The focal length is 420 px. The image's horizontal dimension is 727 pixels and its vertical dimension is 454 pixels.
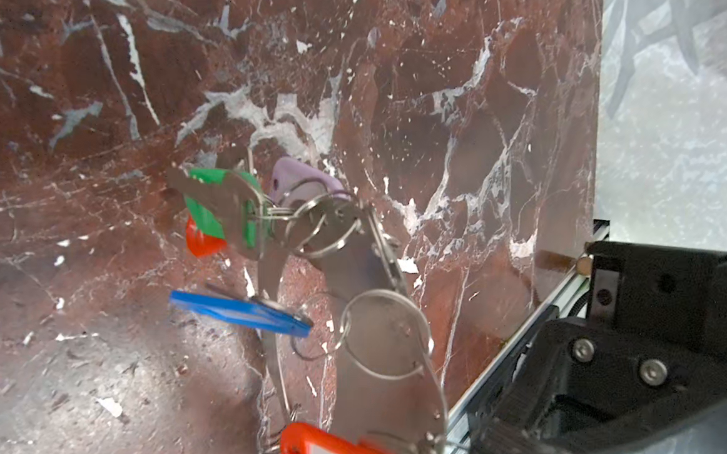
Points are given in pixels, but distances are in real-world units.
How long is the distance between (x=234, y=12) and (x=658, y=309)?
0.20m

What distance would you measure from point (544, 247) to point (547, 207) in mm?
43

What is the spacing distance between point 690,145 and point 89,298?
26.13 inches

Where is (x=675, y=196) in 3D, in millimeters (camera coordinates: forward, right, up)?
(571, 434, 38)

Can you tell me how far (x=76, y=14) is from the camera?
158 millimetres

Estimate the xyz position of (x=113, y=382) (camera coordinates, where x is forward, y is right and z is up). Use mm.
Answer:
(171, -101, -60)

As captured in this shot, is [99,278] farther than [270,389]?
No

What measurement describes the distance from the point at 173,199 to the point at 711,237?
67.1cm

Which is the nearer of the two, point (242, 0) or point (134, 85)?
point (134, 85)

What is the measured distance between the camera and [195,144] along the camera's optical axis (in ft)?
0.62

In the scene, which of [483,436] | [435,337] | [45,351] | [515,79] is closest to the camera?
[483,436]

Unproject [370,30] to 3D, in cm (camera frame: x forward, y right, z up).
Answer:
(25.4, 0.5, 10.2)

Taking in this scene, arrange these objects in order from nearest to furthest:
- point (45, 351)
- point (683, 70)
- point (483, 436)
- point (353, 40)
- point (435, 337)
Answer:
point (483, 436) → point (45, 351) → point (353, 40) → point (435, 337) → point (683, 70)

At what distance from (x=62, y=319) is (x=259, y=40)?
137mm

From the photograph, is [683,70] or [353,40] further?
[683,70]

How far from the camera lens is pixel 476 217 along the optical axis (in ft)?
1.18

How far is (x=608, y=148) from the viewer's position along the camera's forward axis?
61.2 centimetres

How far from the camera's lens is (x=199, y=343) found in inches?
7.70

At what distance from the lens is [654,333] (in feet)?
0.44

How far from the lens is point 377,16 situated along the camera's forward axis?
25.7 centimetres

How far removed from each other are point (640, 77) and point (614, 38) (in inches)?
2.30

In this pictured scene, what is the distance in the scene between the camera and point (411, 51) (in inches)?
11.05

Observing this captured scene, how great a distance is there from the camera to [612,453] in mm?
88
